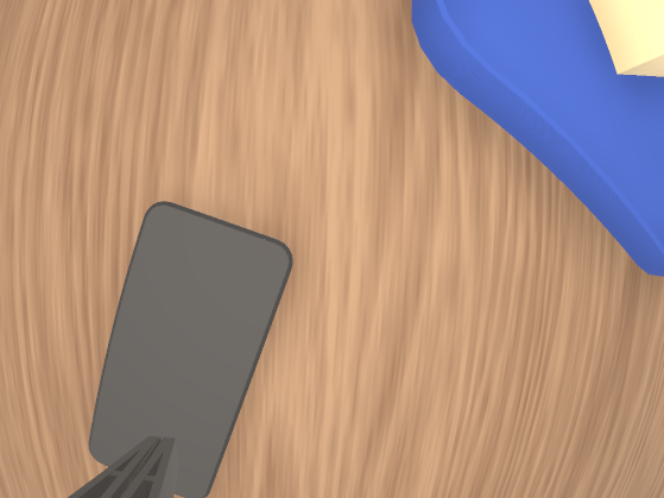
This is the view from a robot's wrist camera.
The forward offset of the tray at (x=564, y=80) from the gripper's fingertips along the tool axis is 0.075 meters.
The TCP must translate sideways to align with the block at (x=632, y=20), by 0.250 meters right.
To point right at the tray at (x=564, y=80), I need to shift 0.202 meters right and 0.162 meters up.
